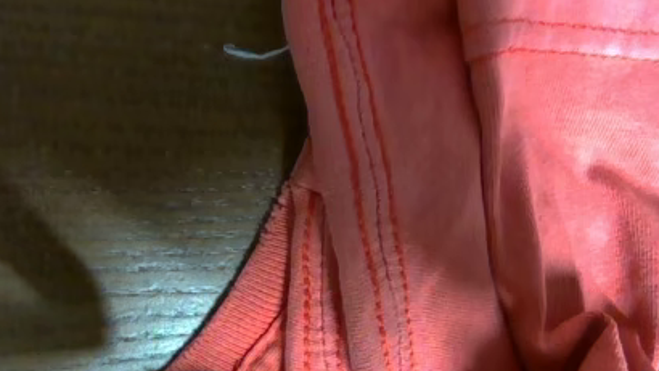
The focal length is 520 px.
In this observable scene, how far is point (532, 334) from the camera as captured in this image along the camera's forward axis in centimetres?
10.9

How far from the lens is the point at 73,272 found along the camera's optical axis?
10.5 centimetres

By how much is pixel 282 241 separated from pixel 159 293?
28 mm

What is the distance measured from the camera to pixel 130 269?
0.108 metres

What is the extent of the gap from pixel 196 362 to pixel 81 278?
29mm

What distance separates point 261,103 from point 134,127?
0.082 feet

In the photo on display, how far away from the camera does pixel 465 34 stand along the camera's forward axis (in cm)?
10.6

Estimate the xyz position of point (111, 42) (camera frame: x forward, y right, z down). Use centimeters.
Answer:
(10.0, -4.0, -2.6)

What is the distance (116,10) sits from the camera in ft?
0.326

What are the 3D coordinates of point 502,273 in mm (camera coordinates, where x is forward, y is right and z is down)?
(110, 37, 19)

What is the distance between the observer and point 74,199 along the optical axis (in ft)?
0.336

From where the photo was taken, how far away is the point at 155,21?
10.1cm

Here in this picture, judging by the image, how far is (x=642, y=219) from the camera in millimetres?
121

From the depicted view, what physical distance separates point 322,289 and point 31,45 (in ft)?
0.231

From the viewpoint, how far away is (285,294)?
115mm

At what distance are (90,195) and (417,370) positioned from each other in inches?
2.88

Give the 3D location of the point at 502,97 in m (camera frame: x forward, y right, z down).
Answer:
(0.106, 0.035, -0.018)
